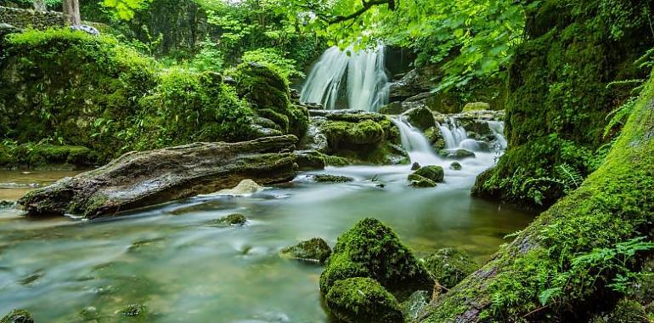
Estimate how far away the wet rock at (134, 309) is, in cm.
252.9
